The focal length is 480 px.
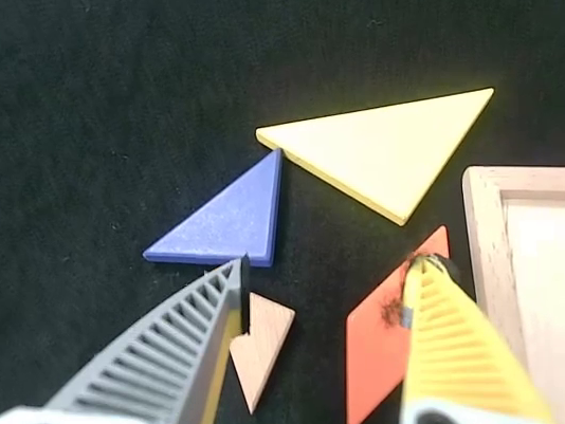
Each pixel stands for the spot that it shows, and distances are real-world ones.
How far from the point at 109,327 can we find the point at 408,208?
11.3cm

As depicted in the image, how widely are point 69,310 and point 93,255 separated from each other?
0.021 meters

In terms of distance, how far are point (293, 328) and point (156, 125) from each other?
0.102 meters

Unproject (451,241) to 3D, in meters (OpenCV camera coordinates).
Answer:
(0.059, 0.010, 0.172)

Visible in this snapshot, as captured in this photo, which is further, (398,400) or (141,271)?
(141,271)

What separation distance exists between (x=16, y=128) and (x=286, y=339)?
14.8 centimetres

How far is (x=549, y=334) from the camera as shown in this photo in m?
0.156

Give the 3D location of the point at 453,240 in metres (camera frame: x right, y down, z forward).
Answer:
(0.060, 0.010, 0.172)

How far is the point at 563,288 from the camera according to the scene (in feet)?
0.530

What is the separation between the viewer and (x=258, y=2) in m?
0.224

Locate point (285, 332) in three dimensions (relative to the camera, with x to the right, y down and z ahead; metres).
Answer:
(0.001, 0.039, 0.158)

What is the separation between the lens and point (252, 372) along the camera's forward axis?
0.153 meters

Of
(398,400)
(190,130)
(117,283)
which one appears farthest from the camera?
(190,130)

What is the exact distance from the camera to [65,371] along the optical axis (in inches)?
6.48

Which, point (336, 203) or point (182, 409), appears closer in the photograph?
point (182, 409)

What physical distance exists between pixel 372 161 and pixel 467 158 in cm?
3.6

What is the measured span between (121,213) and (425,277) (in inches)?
4.64

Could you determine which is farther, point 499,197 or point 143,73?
point 143,73

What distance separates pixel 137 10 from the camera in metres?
0.228

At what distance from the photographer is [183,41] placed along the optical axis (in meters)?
0.218

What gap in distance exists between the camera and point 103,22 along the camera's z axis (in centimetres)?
22.7

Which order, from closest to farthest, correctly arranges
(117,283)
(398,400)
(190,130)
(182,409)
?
(182,409) < (398,400) < (117,283) < (190,130)

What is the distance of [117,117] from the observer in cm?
20.4
